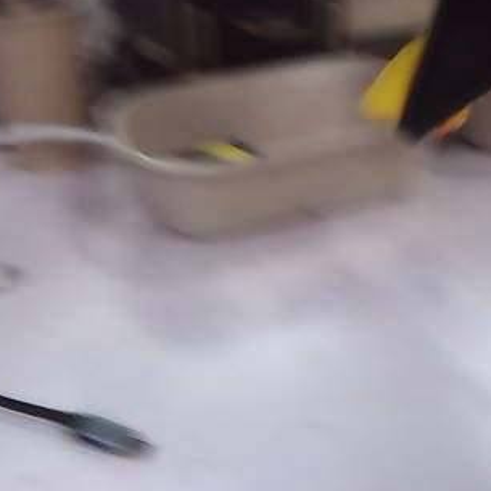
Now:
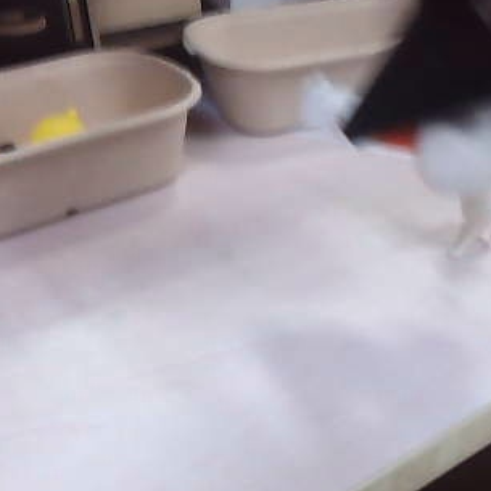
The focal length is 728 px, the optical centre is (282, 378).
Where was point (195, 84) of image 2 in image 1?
hidden
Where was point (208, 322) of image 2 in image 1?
[445, 342]
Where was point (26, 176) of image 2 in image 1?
[281, 177]
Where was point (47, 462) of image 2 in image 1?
[287, 459]
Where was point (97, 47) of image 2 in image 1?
[349, 55]
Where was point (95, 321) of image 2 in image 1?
[332, 326]
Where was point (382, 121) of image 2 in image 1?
moved
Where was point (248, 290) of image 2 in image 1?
[486, 315]
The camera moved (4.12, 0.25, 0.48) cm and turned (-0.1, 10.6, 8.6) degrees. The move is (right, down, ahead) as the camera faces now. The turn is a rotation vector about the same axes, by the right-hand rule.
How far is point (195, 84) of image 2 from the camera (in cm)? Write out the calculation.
In image 1: hidden, so can't triangulate
Estimated depth: about 40.5 cm
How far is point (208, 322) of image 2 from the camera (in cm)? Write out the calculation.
In image 1: (445, 342)
Lens distortion: small
With the camera's turn undone = (445, 342) rotated by (0.1, -10.6, -8.6) degrees = (301, 328)
Disparity in x = 301 - 208 = 93 px
Pixels from centre = 301 - 282 = 19 px
Depth = (focal length * move right - pixels from centre * move ahead) / disparity = (728 * 4.12 - 19 * 0.48) / 93 = (2999.36 - 9.12) / 93 = 2990.24 / 93 = 32.2 cm
